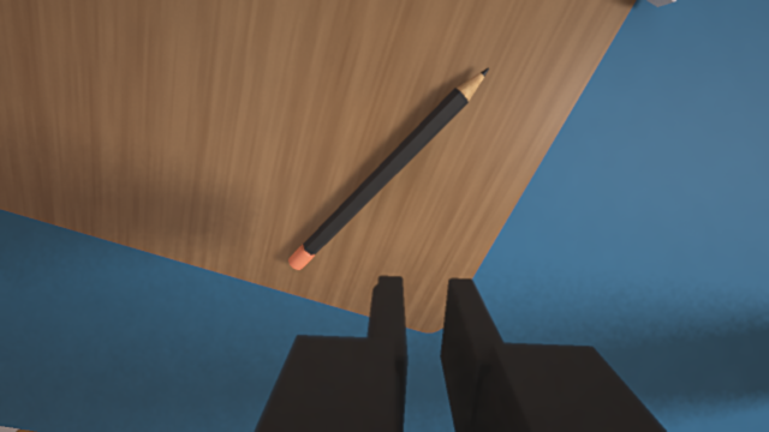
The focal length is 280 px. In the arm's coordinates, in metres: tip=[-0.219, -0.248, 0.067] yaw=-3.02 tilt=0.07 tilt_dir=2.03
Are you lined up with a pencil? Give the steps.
Pencil: at (387, 169)
Where the gripper would land: (406, 220)
Error right in the image ≈ -0.010 m
Error up in the image ≈ 0.026 m
Image right, in the arm's axes = (cos(yaw), sin(yaw)) = (cos(-3.02), sin(-3.02)) = (-0.993, -0.121)
Image up, in the arm's axes = (-sin(yaw), cos(yaw)) = (0.121, -0.993)
Move = error right * image right + error up * image up = -0.010 * (-0.993, -0.121) + 0.026 * (0.121, -0.993) = (0.013, -0.025) m
Target = tip + move = (-0.219, -0.248) + (0.013, -0.025) = (-0.206, -0.273) m
Distance to move = sqrt(0.013^2 + (-0.025)^2) = 0.028 m
Lined up (within 0.02 m)? 0.028 >= 0.02, so no
